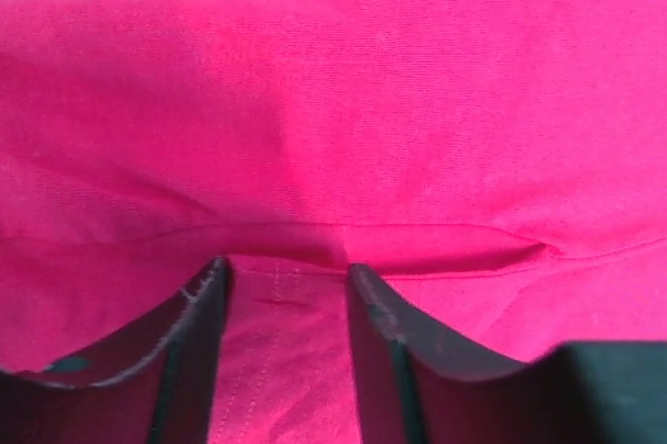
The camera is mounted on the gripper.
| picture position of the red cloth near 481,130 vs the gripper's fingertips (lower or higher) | Higher. |
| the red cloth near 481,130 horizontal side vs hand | Right. |
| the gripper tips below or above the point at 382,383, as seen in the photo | Above. |
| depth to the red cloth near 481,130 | 17.4cm. |
